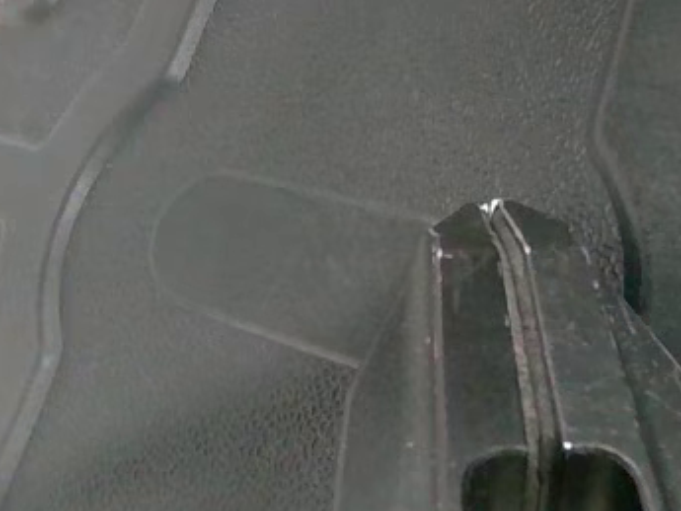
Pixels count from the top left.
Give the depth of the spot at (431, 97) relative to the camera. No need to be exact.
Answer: 12 cm
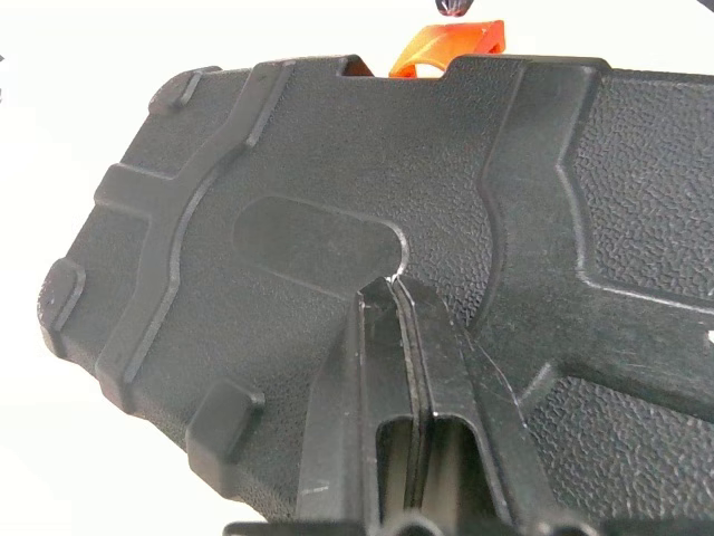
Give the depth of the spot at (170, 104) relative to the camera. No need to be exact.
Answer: 19 cm
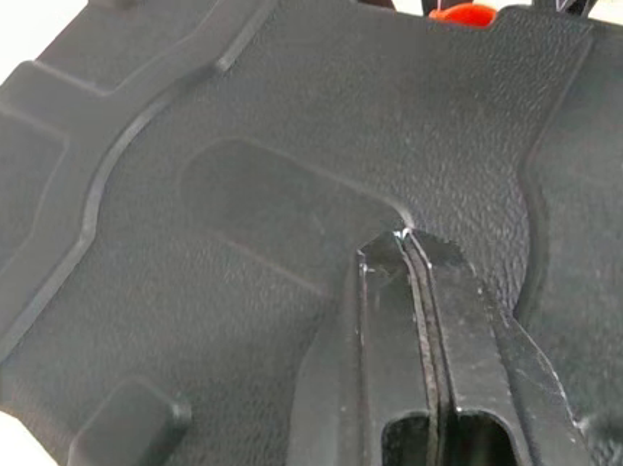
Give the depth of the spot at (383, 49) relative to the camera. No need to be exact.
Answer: 14 cm
